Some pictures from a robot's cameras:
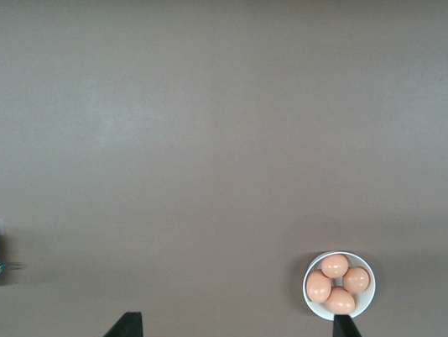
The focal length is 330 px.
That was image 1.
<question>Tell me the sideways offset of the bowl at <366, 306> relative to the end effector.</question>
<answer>7.3 inches right to line up with the bowl at <366, 306>.</answer>
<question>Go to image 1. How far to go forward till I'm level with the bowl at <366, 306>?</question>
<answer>About 13.8 inches.</answer>
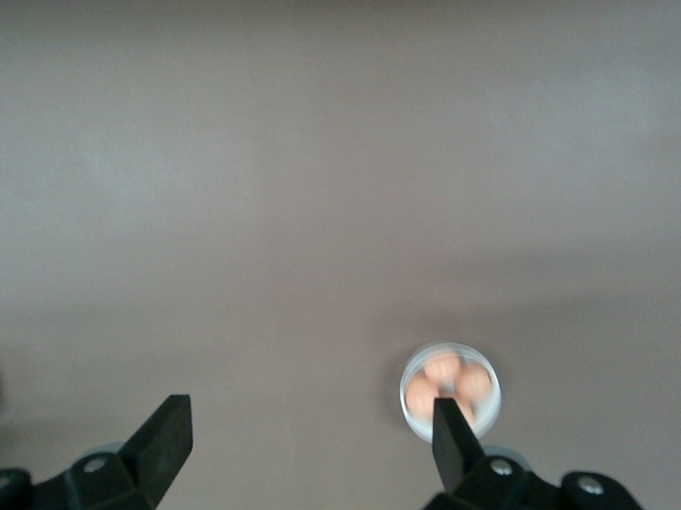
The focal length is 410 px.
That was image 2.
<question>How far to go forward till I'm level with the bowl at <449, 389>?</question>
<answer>It's 12.2 inches.</answer>
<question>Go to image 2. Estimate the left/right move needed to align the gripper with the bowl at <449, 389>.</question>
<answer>Just about 5.5 inches right.</answer>
